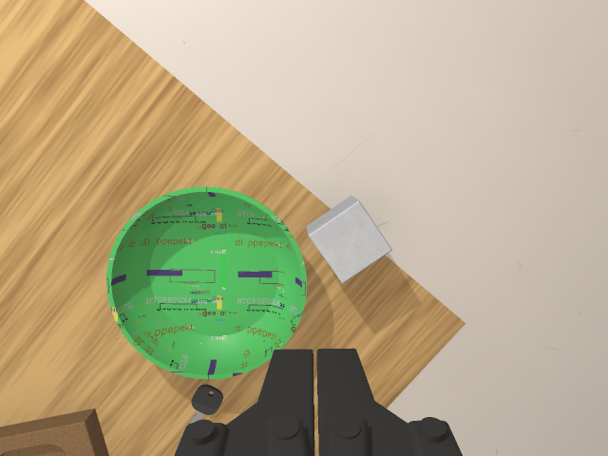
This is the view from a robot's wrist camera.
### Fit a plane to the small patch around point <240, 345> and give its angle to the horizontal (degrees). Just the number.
48

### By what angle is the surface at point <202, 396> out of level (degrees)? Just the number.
1

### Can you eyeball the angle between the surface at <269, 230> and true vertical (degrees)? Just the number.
43

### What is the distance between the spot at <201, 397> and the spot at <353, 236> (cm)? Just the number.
16

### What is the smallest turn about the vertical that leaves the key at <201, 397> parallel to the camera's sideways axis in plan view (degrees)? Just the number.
60

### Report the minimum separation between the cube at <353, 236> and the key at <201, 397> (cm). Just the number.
12

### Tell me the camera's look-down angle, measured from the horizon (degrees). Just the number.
81

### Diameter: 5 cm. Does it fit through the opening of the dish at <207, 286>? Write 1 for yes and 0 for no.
1

